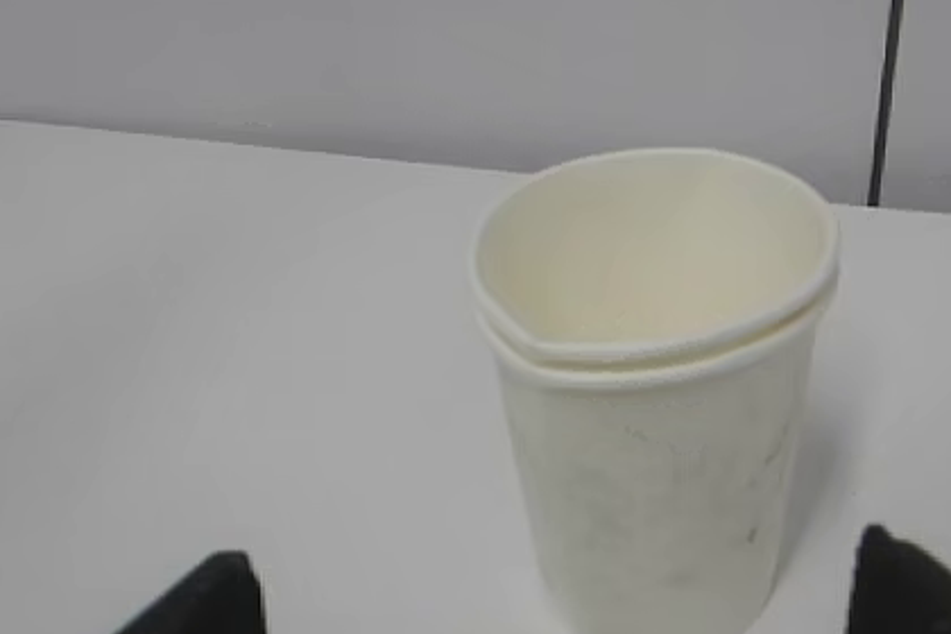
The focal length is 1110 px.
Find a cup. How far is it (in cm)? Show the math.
Position in the image: (655, 284)
Endpoints: (579, 633), (678, 149)
Span in pixels = sqrt((678 - 579)^2 + (633 - 149)^2) = 494 px
Real span: about 10.5 cm
Distance from the camera = focal length * real span / span in pixels = 1110 * 10.5 / 494 = 23.6 cm
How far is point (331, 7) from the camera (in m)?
0.430
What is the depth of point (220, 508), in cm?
28.5
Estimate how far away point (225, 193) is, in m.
0.435
